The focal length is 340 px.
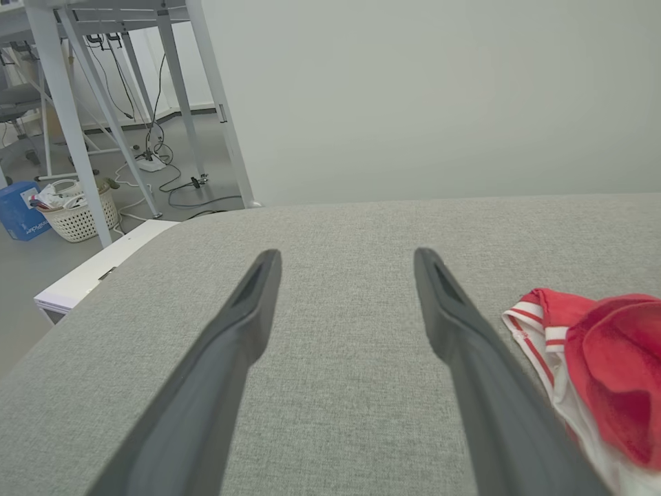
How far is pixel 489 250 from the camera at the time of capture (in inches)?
12.27

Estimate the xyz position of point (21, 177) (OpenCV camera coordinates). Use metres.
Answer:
(-1.952, -0.445, 2.060)

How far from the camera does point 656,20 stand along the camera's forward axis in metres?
0.435

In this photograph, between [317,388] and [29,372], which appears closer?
[317,388]

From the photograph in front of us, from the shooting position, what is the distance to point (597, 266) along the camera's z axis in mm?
274

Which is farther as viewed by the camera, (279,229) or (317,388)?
(279,229)

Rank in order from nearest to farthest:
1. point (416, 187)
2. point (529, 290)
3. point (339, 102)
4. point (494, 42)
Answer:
point (529, 290)
point (494, 42)
point (339, 102)
point (416, 187)

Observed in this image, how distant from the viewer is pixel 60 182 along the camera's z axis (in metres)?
1.390

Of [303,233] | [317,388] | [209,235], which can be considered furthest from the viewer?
[209,235]

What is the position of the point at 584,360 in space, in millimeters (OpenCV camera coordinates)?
(138, 61, 178)

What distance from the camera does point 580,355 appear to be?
180 mm

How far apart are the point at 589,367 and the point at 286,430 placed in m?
0.173

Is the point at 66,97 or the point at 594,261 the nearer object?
the point at 594,261

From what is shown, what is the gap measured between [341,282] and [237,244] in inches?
5.92

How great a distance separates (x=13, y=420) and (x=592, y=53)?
2.603 feet

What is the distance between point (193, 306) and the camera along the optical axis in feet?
1.022

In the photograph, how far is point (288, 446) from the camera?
19.9 cm

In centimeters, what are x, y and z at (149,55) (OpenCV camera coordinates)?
(-131.6, -140.3, 237.1)

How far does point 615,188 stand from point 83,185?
131.0 cm

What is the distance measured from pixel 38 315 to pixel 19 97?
1.748 m

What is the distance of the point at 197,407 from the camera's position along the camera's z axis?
0.063m

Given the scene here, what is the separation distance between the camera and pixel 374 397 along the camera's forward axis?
213 mm

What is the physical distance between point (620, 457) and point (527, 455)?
0.151m
